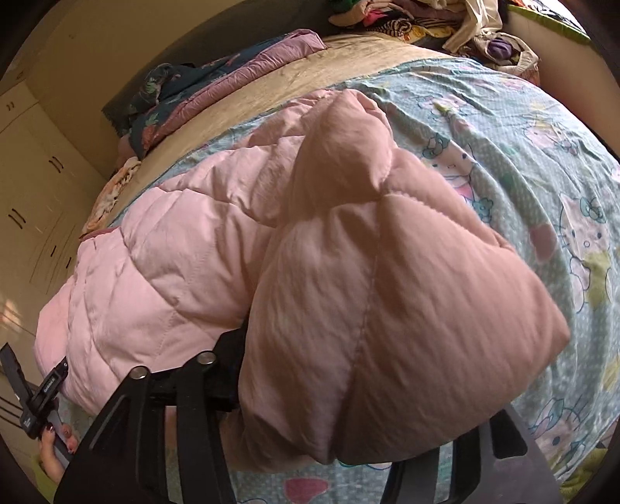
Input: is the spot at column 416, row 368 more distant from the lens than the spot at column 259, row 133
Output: No
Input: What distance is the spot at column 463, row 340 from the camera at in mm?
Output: Around 43 mm.
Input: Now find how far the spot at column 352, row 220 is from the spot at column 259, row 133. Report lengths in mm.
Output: Around 165 mm, point to point.
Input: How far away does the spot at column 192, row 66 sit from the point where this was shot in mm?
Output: About 1232 mm.
